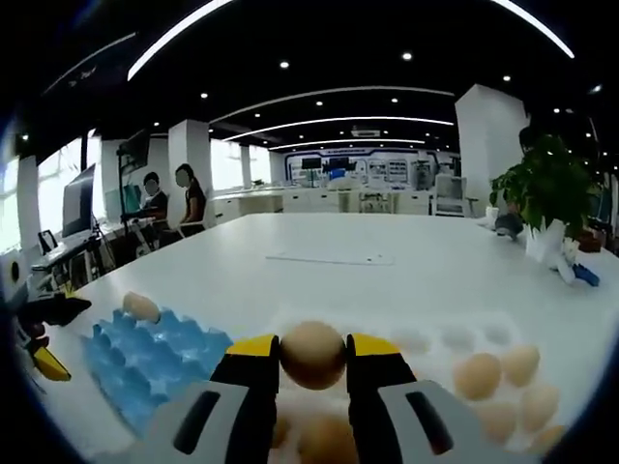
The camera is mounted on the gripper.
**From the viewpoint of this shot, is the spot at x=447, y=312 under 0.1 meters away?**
No.

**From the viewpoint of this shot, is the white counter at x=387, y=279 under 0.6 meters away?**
Yes.

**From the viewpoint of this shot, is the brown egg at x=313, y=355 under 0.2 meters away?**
Yes.

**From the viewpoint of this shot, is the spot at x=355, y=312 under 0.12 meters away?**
No.

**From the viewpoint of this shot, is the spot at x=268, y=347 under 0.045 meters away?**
No.

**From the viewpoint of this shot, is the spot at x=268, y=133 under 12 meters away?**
Yes.

